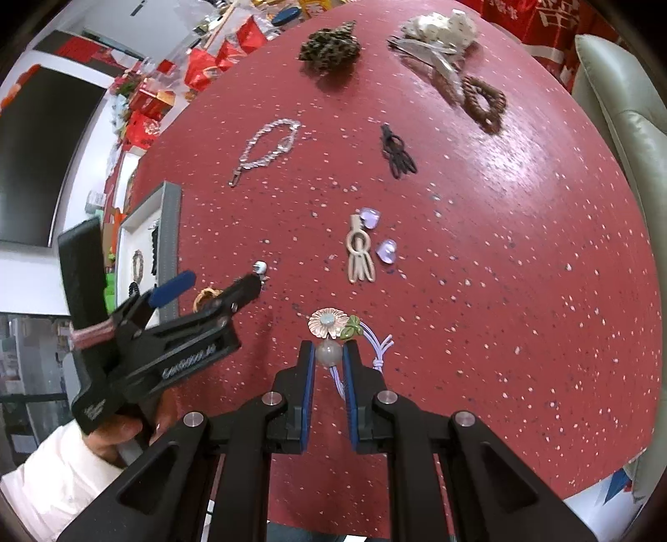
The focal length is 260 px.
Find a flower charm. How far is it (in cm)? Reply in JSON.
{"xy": [325, 322], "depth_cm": 12.8}
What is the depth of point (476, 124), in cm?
16.9
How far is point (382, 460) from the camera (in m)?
0.19
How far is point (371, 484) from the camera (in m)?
0.19
